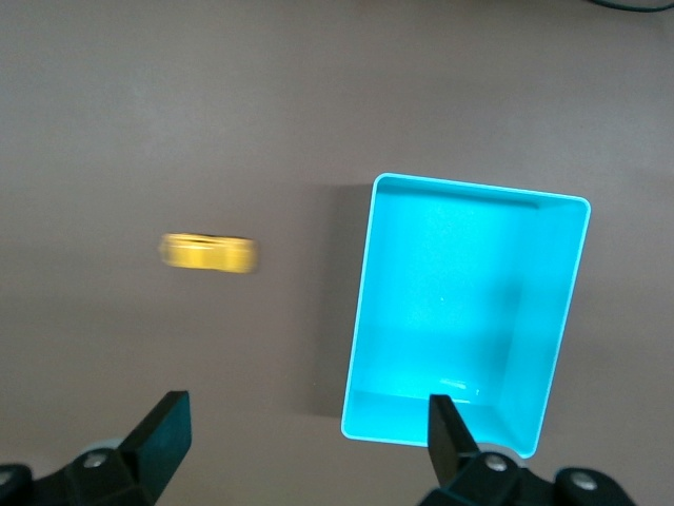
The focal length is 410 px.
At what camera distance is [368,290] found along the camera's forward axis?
569 mm

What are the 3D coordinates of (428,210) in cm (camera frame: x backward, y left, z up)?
(-55.0, -11.9, 6.0)

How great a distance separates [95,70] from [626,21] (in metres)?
0.687

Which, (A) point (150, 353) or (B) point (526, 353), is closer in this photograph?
(B) point (526, 353)

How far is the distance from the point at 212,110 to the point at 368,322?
356 millimetres

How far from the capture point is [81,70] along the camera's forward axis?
0.531 metres

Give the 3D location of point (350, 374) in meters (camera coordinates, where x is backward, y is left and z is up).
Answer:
(-0.468, -0.012, -0.138)

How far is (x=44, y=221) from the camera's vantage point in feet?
1.843

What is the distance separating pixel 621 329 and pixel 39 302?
0.832m

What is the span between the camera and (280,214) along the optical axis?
0.556m

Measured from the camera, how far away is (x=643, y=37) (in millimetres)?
516

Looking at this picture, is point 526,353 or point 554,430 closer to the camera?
point 526,353

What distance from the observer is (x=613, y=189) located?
544 millimetres

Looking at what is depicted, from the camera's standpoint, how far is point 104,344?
0.587 meters

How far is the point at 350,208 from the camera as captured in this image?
553mm

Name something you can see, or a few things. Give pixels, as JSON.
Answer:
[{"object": "bin", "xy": [361, 316]}]

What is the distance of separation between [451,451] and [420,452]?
0.550m

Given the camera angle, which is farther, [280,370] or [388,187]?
[280,370]
